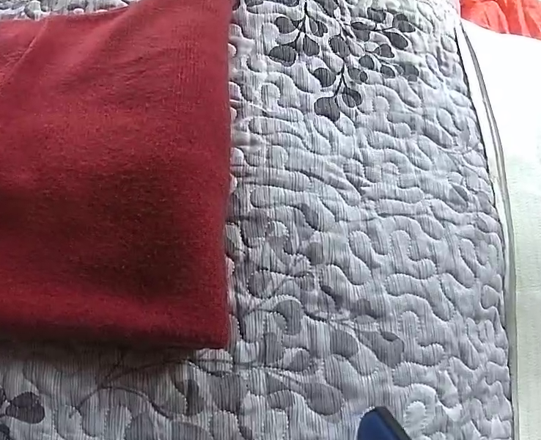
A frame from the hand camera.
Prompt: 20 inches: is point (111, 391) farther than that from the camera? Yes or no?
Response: No

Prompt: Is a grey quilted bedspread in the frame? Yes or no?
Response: Yes

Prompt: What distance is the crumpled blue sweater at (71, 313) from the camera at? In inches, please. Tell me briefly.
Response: I can't see the crumpled blue sweater here.

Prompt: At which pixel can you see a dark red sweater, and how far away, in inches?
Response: (70, 191), 10.2 inches

